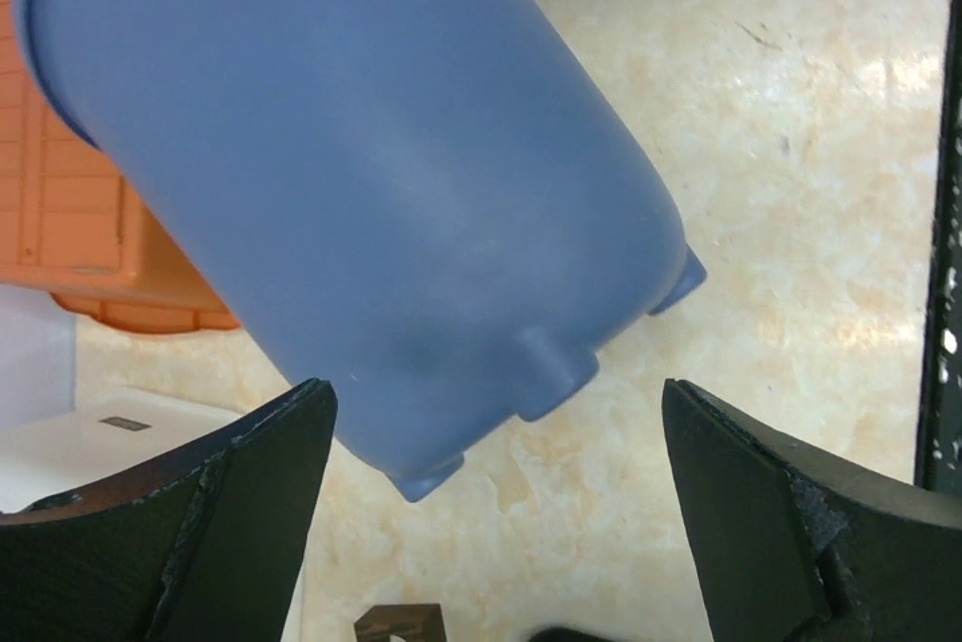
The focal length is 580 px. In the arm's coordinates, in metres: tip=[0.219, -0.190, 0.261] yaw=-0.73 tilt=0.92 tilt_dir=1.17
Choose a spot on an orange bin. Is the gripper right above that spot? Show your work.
Orange bin: pixel (51, 228)
Spot straight below the gripper: (565, 372)
Gap right in the image ≈ -0.408 m
Gap up in the image ≈ 0.082 m
Image right, in the arm's axes = (cos(yaw), sin(yaw)) = (cos(-0.73), sin(-0.73)) = (0.745, -0.667)
Image up, in the arm's axes = (-sin(yaw), cos(yaw)) = (0.667, 0.745)
Move = gap right * image right + gap up * image up = -0.408 * (0.745, -0.667) + 0.082 * (0.667, 0.745) = (-0.249, 0.333) m
New position = tip + move = (0.219, -0.190) + (-0.249, 0.333) = (-0.030, 0.143) m
Length of the move = sqrt((-0.249)^2 + 0.333^2) = 0.416 m
Lined up (within 0.02 m)? 0.416 >= 0.02, so no
